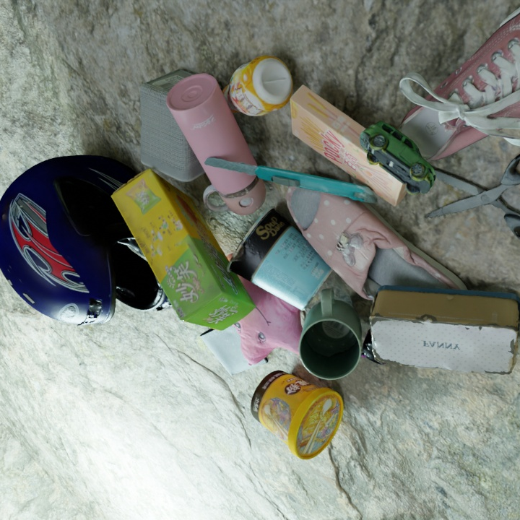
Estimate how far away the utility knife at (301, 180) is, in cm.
79.3
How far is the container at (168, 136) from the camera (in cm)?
88.2
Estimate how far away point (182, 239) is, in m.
0.897
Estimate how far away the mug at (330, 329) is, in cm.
90.3
